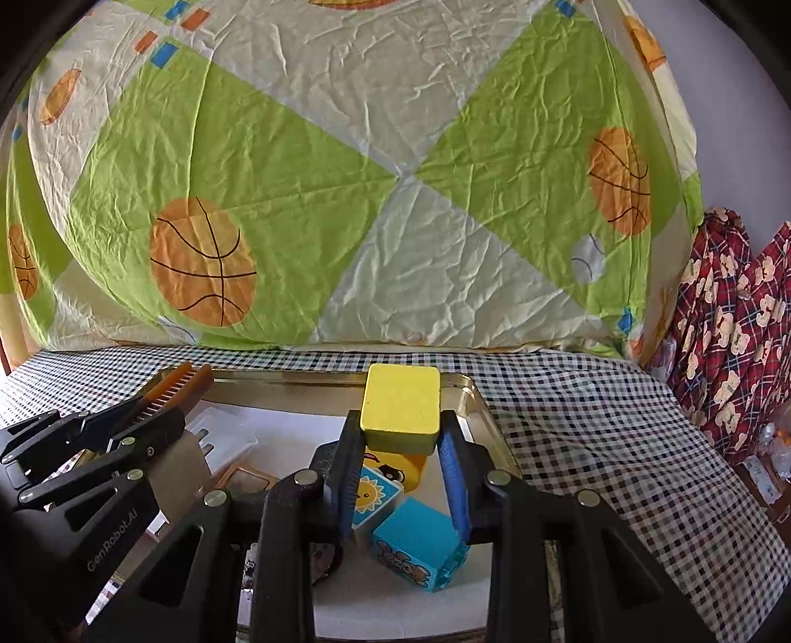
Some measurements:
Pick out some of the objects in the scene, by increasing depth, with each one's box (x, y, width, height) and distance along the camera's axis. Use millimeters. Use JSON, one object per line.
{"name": "blue toy block", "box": [372, 498, 97, 94], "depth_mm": 120}
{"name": "blue toy block", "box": [352, 466, 51, 84], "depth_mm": 149}
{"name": "yellow toy", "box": [364, 450, 63, 43], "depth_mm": 168}

